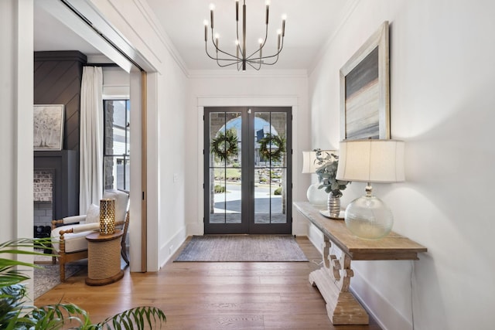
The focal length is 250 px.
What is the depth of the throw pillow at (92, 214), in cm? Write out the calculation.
Edge pixels: (92, 204), (92, 223)
Physical size ~ 23.6 cm
Size in the image = 223 - 204 = 19 px
Distance from the camera = focal length * physical size / size in the image = 250 * 23.6 / 19 = 310.5 cm
